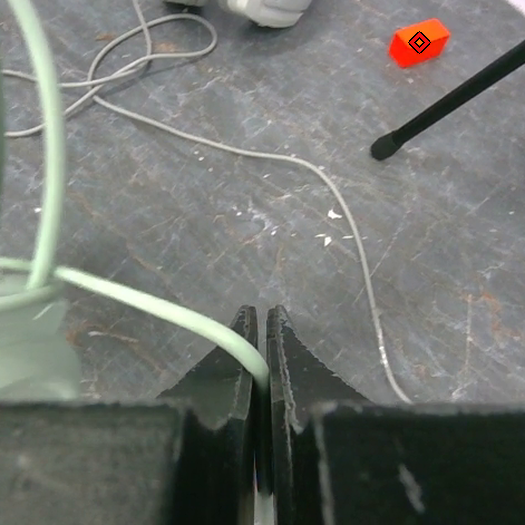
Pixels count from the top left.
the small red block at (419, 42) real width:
3.8 centimetres
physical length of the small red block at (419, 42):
6.1 centimetres
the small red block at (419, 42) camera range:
45.5 centimetres
